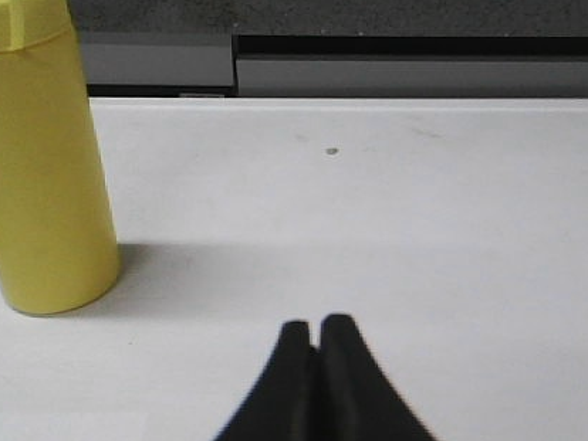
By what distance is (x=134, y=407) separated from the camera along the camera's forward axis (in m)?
0.32

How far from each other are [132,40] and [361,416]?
21.18 inches

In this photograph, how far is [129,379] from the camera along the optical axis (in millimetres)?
331

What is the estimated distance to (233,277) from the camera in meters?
0.39

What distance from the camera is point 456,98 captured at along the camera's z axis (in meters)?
0.58

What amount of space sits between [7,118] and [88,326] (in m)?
0.11

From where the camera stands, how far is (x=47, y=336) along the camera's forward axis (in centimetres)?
35.5

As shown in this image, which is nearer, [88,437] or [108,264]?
[88,437]

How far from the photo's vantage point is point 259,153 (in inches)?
19.87

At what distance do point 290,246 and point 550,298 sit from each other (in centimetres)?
14.6

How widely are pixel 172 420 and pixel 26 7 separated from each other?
7.30 inches

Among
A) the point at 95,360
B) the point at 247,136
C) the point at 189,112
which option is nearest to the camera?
the point at 95,360

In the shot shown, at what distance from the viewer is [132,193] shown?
466 mm

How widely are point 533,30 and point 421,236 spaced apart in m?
0.22

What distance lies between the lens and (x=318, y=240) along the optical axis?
41.7cm

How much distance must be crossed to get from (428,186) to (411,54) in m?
0.16

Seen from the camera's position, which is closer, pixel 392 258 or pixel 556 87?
pixel 392 258

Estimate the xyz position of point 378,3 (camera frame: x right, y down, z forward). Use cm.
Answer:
(6.4, -16.6, 52.4)

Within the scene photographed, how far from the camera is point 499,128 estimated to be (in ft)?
1.73

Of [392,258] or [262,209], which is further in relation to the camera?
[262,209]

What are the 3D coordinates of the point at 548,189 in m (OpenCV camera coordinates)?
(0.167, -0.020, 0.454)

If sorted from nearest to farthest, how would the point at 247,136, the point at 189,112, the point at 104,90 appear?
the point at 247,136, the point at 189,112, the point at 104,90

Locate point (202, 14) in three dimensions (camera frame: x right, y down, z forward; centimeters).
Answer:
(-7.1, -16.0, 54.0)
